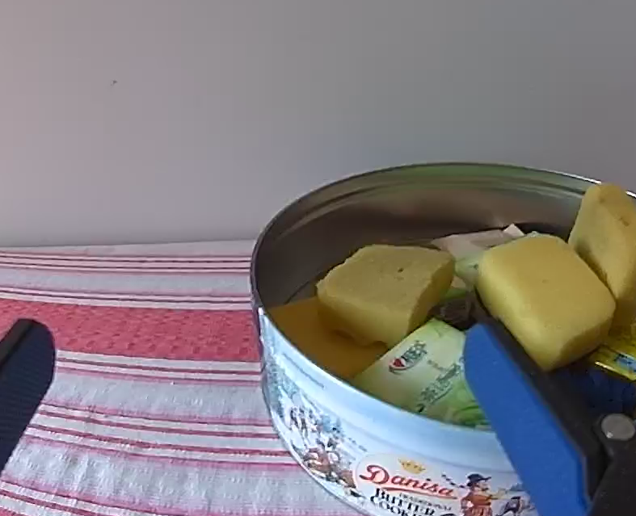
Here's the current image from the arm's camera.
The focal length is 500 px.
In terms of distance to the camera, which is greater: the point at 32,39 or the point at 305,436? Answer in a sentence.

The point at 32,39 lies farther out.

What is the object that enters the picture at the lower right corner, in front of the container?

It is a blue and black finger of the gripper.

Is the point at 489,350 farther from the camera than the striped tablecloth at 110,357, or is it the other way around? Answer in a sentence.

That's the striped tablecloth at 110,357.

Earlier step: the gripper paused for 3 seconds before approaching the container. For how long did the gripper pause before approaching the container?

The gripper paused for 3 seconds.

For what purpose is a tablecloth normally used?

Covering and protecting a table.

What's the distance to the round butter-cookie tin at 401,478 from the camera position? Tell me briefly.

About 19.0 cm.

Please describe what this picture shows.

A round, open Danisa butter cookie tin holding yellow blocks and several packets stands on a red-and-white striped cloth before a plain pale wall, with dark and blue gripper fingers visible in the foreground.

